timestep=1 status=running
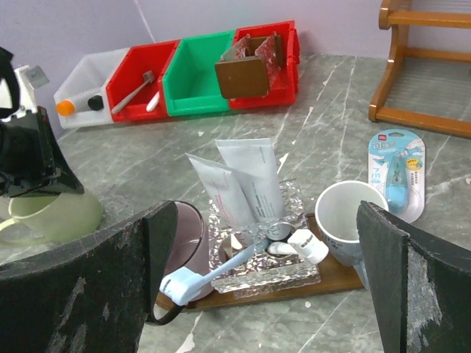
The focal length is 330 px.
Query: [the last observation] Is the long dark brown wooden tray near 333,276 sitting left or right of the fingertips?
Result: right
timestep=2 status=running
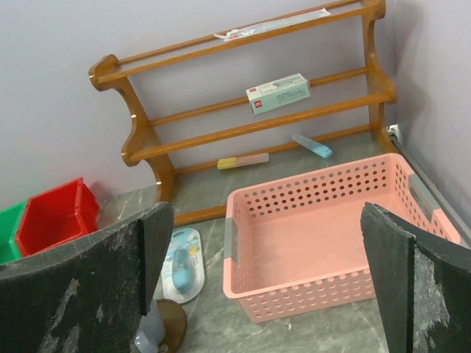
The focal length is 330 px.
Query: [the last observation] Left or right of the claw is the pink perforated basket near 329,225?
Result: right
